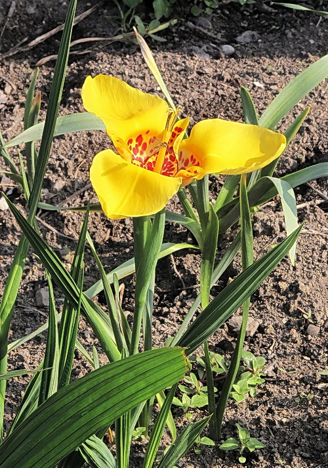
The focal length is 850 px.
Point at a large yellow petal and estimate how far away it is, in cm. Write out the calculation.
Position in the image: (231, 146)
Edge pixels: (180, 144), (284, 147)
Size in pixels = √((284 − 180)² + (147 − 144)²) = 104 px
Physical size ≈ 6.4 cm
Distance from the camera = focal length × physical size / size in pixels = 850 × 6.4 / 104 = 52.3 cm
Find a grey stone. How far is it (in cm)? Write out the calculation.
Position in the image: (238, 324)
Edge pixels: (228, 321), (258, 327)
Size in pixels = √((258 − 228)² + (327 − 321)²) = 31 px
Physical size ≈ 2.6 cm
Distance from the camera = focal length × physical size / size in pixels = 850 × 2.6 / 31 = 71.3 cm
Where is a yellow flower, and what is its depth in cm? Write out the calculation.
Position in the image: (163, 148)
Edge pixels: (98, 154), (279, 154)
Size in pixels = 279 − 98 = 181 px
Physical size ≈ 11.2 cm
Distance from the camera = focal length × physical size / size in pixels = 850 × 11.2 / 181 = 52.6 cm
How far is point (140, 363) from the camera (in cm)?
40.3
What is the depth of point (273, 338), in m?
0.737
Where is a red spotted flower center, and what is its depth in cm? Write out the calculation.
Position in the image: (161, 150)
Edge pixels: (113, 140), (199, 161)
Size in pixels = √((199 − 113)² + (161 − 140)²) = 89 px
Physical size ≈ 5.7 cm
Distance from the camera = focal length × physical size / size in pixels = 850 × 5.7 / 89 = 54.4 cm
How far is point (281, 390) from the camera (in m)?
0.693
